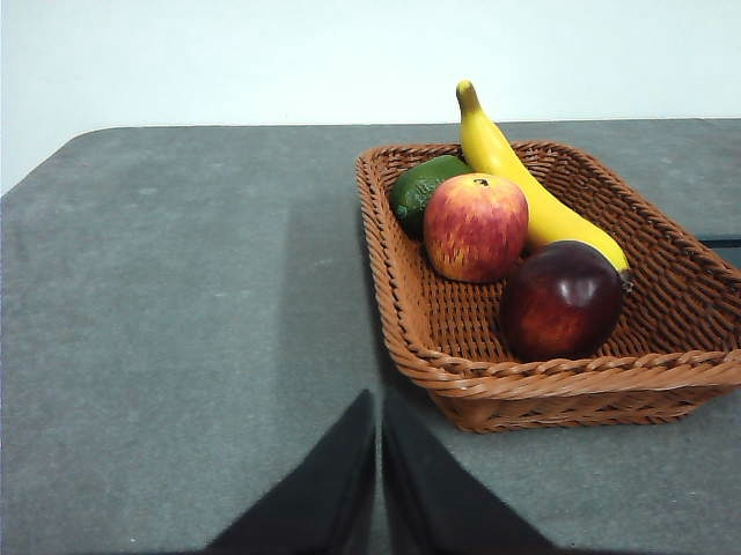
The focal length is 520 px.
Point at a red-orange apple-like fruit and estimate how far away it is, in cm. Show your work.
Position in the image: (477, 211)
Edge pixels: (468, 280), (481, 174)
Span in the image = √((481 - 468)² + (280 - 174)²) = 107 px
True span ≈ 7.1 cm
Depth = focal length · true span / span in the image = 520 · 7.1 / 107 = 34.5 cm
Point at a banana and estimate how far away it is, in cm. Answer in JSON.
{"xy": [554, 222], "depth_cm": 36.1}
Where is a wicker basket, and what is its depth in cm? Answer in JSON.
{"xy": [669, 357], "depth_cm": 22.5}
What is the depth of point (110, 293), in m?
0.367
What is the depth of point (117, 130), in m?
0.669
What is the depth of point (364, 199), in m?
0.360
